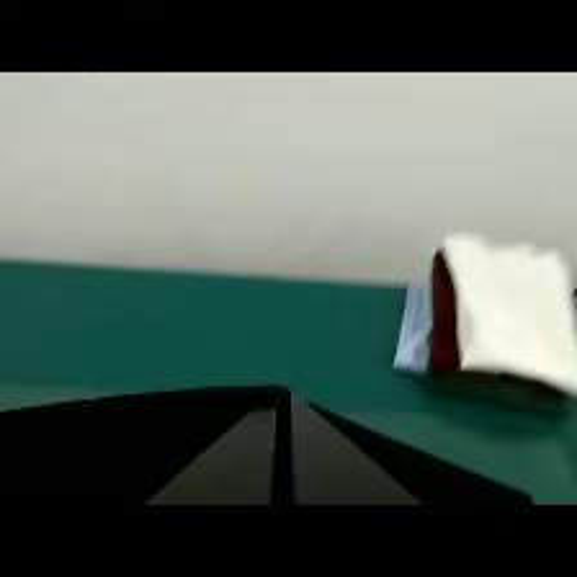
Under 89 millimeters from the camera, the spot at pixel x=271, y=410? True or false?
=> false
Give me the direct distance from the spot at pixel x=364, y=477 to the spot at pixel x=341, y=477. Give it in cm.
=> around 0.4 centimeters
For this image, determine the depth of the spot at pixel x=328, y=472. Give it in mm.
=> around 116 millimeters
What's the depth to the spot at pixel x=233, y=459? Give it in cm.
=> around 12.2 centimeters
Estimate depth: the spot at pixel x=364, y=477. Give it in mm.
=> around 113 millimeters
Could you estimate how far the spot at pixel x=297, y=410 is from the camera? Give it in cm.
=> around 15.2 centimeters
